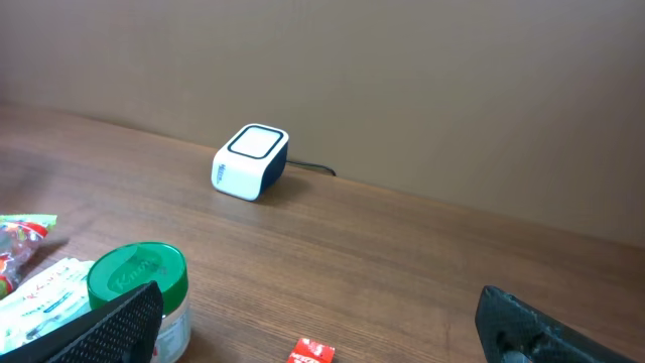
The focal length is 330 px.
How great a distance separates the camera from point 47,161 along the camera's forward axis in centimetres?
54.2

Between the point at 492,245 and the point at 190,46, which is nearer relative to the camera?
the point at 492,245

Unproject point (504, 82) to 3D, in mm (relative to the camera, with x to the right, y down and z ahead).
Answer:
(294, -156, 516)

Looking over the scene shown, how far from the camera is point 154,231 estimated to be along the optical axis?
16.46 inches

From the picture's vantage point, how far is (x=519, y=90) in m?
0.515

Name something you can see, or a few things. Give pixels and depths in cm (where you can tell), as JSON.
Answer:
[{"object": "jar", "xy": [141, 264], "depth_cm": 24.4}, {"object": "red stick packet", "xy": [313, 352]}]

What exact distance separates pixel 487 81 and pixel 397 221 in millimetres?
267

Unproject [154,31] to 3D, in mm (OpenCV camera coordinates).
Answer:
(-323, -291, 635)

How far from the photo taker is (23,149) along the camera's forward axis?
571 millimetres

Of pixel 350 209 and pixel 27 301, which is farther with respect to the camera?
pixel 350 209

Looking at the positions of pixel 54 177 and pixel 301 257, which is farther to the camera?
pixel 54 177

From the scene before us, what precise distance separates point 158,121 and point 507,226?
72.9cm

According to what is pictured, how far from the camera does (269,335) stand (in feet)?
0.994

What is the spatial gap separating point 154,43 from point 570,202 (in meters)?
0.829

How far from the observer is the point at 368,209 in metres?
0.552

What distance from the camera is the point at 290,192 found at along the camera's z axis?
57.0cm

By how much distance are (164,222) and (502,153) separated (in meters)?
0.547

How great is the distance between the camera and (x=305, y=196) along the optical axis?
1.846 ft
